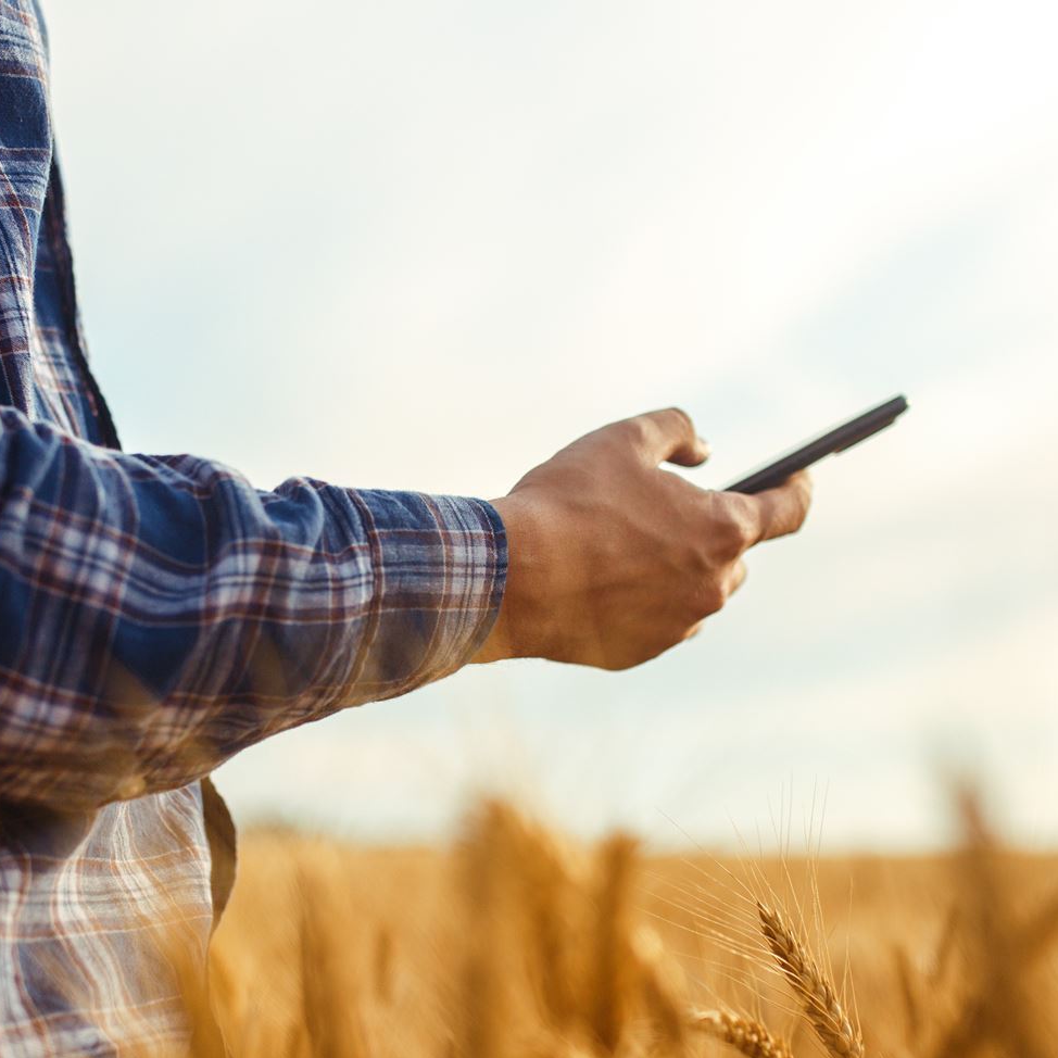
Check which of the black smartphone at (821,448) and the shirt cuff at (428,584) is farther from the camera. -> The black smartphone
